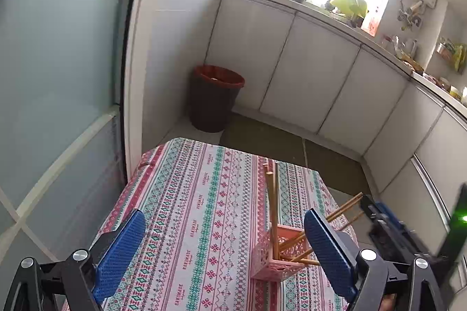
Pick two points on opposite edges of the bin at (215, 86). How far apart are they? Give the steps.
Actual size ≈ 23.6 cm
Edge pixels: (189, 88), (231, 107)
Size in pixels = √((231 - 189)² + (107 - 88)²) = 46 px
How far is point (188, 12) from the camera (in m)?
0.659
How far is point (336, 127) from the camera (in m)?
1.211
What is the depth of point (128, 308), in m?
0.251
